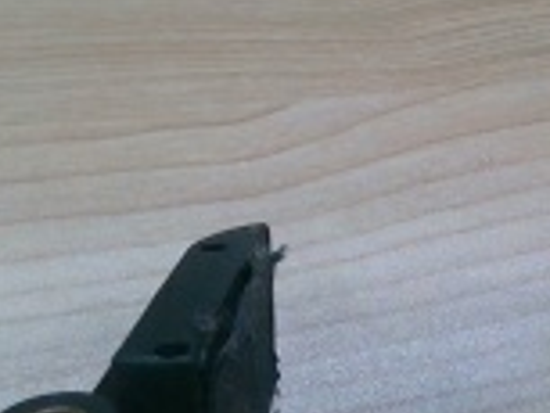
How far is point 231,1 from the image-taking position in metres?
0.18

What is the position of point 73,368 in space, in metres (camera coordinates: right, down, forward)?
(-0.031, 0.026, 0.126)

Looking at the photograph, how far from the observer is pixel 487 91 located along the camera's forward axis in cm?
16.4

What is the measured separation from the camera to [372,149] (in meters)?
0.15

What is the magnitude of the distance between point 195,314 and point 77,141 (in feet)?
0.27

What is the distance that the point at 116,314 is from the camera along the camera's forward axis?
13.2 cm

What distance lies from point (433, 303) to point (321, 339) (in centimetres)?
2.1

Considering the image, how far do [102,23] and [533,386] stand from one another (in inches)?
4.57

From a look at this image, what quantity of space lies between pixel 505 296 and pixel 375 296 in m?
0.02

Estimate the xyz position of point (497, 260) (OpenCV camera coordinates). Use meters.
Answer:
(0.041, 0.010, 0.139)

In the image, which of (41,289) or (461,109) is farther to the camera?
(461,109)

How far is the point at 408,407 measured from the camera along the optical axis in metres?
0.12

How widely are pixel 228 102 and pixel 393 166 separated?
0.04 meters

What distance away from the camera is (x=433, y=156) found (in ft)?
0.50

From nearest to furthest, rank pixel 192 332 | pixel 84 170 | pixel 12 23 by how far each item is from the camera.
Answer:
pixel 192 332
pixel 84 170
pixel 12 23

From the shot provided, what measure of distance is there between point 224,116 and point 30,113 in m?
0.04

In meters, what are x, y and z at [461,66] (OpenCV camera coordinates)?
(0.041, -0.031, 0.169)

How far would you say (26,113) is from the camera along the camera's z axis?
0.16 metres

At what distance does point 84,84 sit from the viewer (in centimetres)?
16.3

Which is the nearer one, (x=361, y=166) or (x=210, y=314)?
(x=210, y=314)

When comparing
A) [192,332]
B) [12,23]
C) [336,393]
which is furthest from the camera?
[12,23]

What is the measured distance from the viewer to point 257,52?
6.69 inches

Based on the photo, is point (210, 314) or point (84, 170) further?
point (84, 170)
